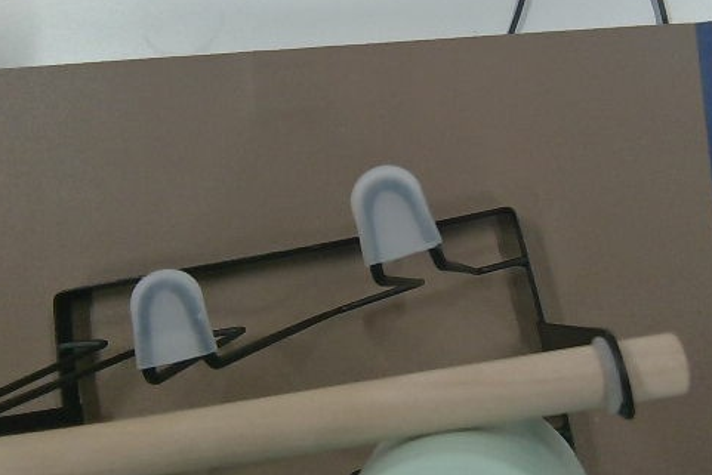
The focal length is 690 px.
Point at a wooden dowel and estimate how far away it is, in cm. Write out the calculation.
Location: (307, 420)
Edges: (264, 398), (274, 458)
Apparent span = √((274 - 264)² + (458 - 398)²) = 61 px
Actual span ≈ 1.3 cm
Distance = focal length · actual span / apparent span = 690 · 1.3 / 61 = 14.7 cm
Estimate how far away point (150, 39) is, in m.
0.471
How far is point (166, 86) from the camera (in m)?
0.361
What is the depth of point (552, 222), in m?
0.334
